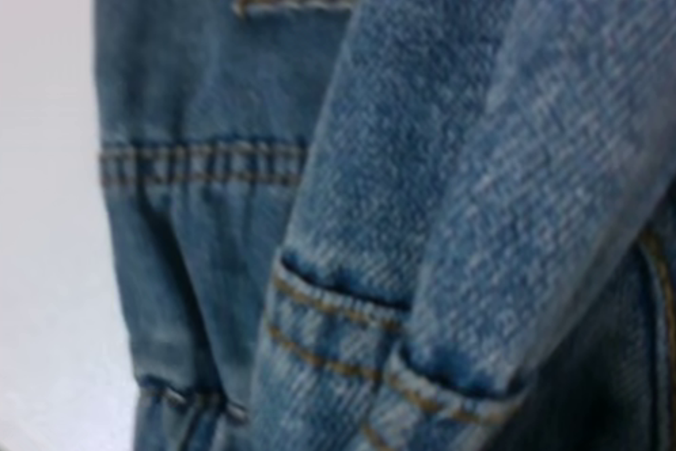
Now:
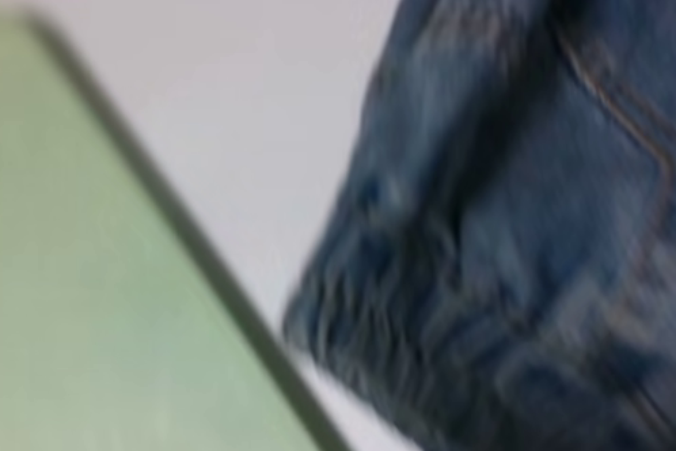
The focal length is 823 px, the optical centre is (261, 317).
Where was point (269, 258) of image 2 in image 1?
out of view
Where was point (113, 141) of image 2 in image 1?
out of view
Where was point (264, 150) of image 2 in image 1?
[41, 357]
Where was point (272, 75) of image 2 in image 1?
[15, 267]
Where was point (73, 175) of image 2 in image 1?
out of view
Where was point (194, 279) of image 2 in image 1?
out of view
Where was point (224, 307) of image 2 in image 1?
out of view
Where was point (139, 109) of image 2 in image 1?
out of view
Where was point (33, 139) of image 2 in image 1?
out of view
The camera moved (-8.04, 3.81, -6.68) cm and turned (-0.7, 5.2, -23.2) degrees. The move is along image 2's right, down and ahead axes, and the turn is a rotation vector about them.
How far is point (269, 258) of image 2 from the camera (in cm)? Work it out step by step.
Match in image 1: out of view, so can't triangulate
Estimated depth ≈ 28.7 cm
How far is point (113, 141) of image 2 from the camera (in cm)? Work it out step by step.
Match in image 1: out of view, so can't triangulate
Estimated depth ≈ 30.5 cm
